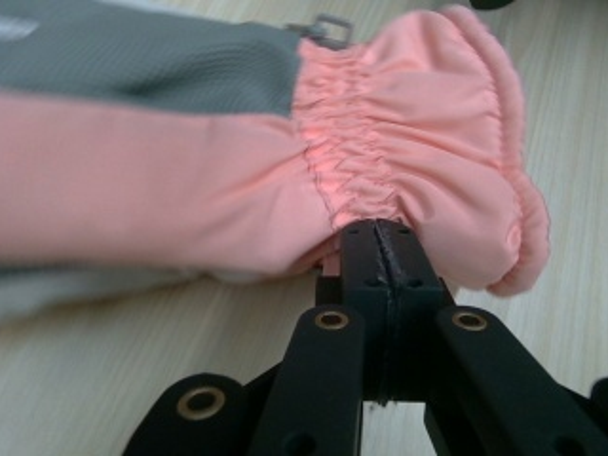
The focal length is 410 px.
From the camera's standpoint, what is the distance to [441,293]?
0.256 ft

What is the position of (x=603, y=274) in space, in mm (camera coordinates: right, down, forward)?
(120, 19, 155)

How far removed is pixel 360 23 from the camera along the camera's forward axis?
18.0 centimetres

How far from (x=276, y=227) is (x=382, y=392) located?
5.0 centimetres

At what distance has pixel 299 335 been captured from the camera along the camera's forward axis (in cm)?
6.8

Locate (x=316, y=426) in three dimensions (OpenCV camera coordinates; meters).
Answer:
(0.002, 0.024, 0.050)

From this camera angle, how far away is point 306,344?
0.215 ft

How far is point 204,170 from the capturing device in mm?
109

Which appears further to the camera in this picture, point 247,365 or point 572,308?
point 572,308

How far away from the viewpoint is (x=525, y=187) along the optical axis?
119 mm

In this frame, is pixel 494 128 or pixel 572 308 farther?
pixel 572 308

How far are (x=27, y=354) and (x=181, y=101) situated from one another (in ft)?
0.28

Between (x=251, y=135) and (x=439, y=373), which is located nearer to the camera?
(x=439, y=373)

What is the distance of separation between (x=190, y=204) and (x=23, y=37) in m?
0.08

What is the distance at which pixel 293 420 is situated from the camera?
0.05m

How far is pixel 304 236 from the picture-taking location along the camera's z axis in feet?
0.37

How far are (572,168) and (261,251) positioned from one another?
0.483ft
